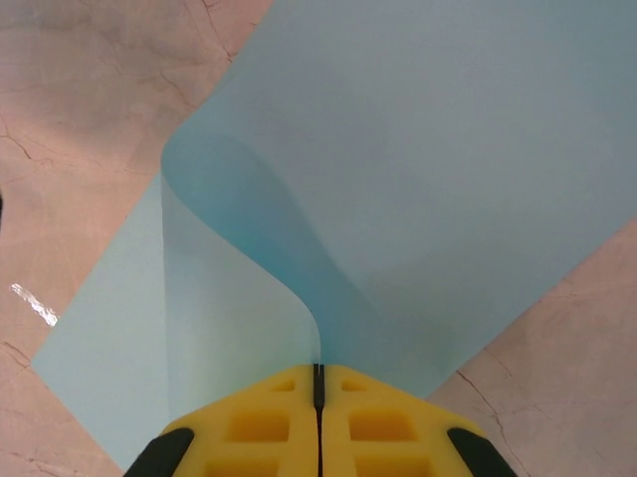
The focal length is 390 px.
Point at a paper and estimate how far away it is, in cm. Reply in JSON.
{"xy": [412, 163], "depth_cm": 9.5}
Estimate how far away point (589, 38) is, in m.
0.083
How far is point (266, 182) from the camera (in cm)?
10.5
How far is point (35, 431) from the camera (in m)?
0.137
